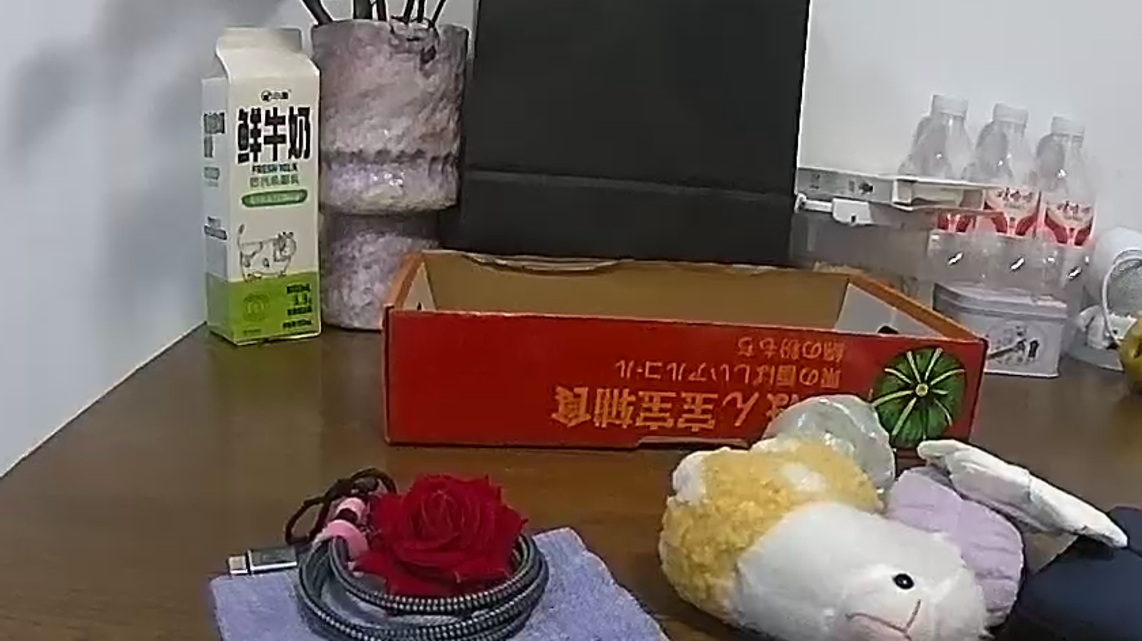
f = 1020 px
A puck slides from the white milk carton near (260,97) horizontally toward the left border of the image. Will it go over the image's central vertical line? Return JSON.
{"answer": "no"}
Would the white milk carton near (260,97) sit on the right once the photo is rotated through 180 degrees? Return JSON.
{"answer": "yes"}
